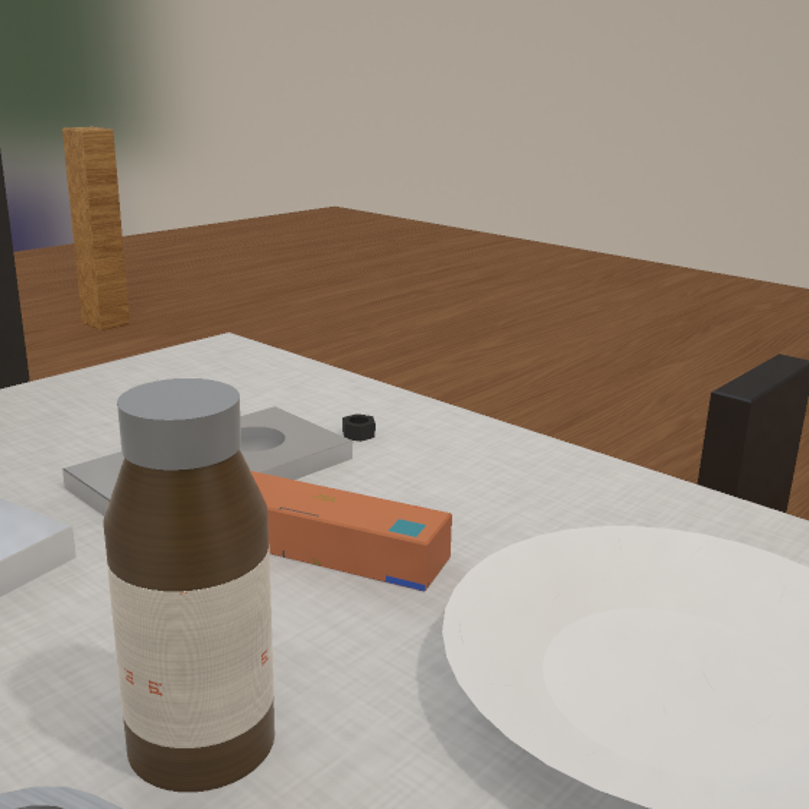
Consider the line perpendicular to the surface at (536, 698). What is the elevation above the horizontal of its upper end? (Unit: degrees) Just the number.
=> 62
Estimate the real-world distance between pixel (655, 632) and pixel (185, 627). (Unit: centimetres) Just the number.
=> 16.8
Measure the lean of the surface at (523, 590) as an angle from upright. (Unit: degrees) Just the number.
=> 63
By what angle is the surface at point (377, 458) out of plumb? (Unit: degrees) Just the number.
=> 90
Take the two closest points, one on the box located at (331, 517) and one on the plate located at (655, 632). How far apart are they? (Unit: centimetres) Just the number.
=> 2.1
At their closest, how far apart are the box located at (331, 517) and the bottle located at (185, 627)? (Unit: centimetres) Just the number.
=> 7.8
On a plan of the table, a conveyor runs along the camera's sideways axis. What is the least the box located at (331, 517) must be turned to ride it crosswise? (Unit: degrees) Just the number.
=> 68
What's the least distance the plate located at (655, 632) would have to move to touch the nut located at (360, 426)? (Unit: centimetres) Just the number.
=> 15.0
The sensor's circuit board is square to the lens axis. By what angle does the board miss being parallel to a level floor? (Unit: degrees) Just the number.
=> 69
